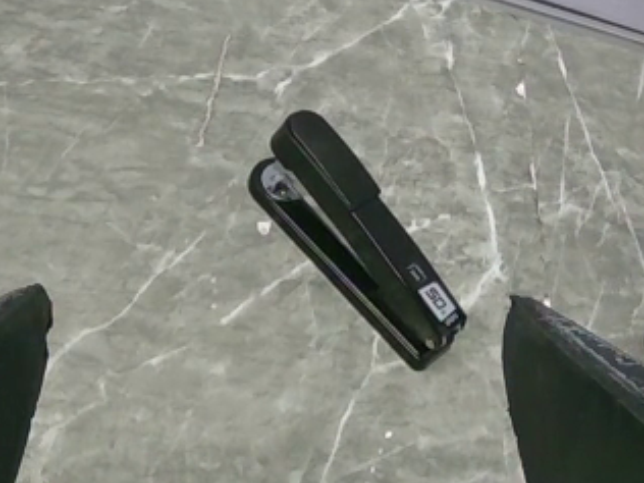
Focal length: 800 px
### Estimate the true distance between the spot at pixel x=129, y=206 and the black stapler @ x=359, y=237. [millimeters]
It's about 129 mm.

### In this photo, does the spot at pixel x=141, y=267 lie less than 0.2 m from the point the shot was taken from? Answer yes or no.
No.

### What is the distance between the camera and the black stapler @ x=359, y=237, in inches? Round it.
Looks like 17 in.

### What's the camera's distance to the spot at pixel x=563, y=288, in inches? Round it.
20 in from the camera.

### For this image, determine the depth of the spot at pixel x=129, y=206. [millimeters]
The camera is 441 mm from the spot at pixel x=129, y=206.

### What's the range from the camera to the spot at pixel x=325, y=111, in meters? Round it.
About 0.53 m from the camera.

